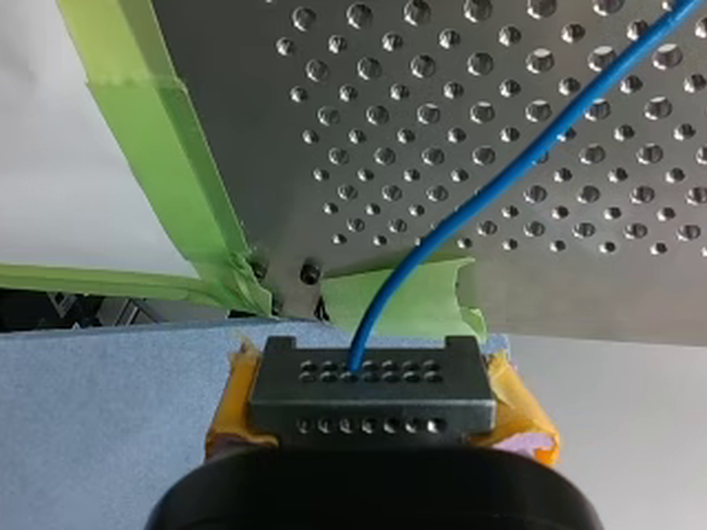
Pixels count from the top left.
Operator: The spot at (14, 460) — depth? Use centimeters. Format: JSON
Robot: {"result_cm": 47.6}
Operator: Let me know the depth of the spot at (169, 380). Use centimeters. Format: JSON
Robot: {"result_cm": 41.9}
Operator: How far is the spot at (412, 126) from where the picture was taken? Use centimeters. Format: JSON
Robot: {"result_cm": 26.3}
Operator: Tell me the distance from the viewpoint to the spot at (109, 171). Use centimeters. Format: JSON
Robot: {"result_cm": 32.3}
